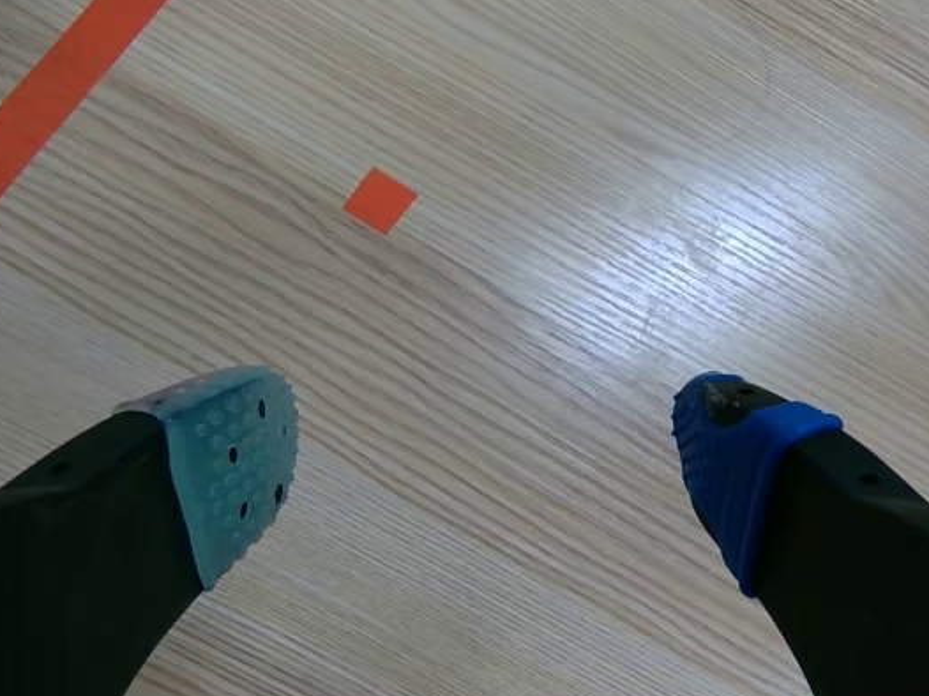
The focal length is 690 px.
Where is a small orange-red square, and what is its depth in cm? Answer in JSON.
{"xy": [380, 200], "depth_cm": 25.6}
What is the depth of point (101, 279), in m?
0.23
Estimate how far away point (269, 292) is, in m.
0.24
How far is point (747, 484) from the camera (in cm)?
10.2
